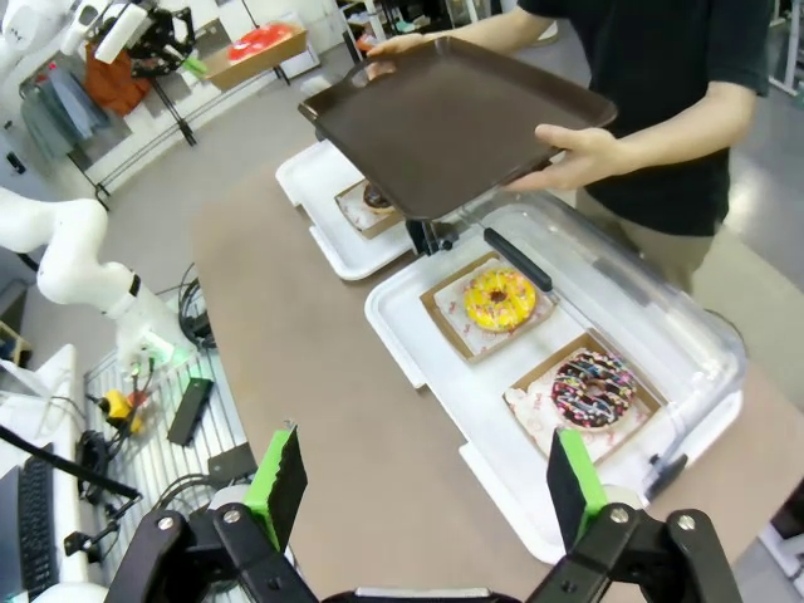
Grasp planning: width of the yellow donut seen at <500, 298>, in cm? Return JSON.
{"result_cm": 9.5}

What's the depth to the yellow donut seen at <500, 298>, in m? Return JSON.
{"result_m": 0.584}

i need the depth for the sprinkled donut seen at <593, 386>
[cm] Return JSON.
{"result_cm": 46.5}

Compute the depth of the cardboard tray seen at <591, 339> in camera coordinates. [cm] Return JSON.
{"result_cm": 50.9}

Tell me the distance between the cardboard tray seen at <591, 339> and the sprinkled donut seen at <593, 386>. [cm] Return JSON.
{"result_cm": 6.7}

